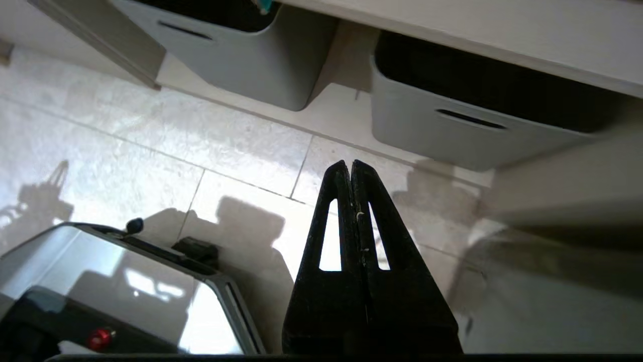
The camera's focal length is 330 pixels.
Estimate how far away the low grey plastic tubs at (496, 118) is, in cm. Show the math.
Real size ≈ 23.2 cm
Edges: (372, 85), (582, 141)
Size in the image = √((582 − 372)² + (141 − 85)²) = 217 px
Distance from the camera = focal length × real size / size in the image = 330 × 23.2 / 217 = 35.3 cm
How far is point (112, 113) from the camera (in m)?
0.757
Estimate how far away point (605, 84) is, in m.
0.235
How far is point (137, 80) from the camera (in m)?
0.686
